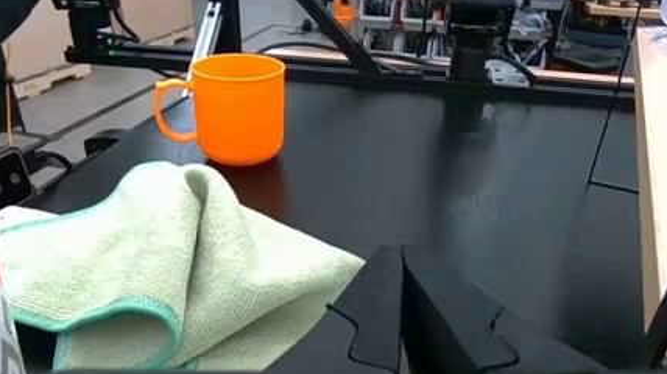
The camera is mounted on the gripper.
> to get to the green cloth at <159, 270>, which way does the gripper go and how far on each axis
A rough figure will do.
10 centimetres left, 7 centimetres down and 12 centimetres forward, relative to the hand.
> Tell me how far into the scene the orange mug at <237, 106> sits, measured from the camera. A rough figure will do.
Depth: 45 centimetres.
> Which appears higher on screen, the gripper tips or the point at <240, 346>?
In the picture, the gripper tips appear higher than the point at <240, 346>.
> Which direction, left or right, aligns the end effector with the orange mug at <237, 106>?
Left, no doubt.
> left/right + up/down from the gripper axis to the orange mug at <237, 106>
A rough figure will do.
The in-plane displacement from the gripper axis to the orange mug at <237, 106> amounts to 11 centimetres left and 4 centimetres down.
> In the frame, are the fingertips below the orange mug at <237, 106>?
Yes.
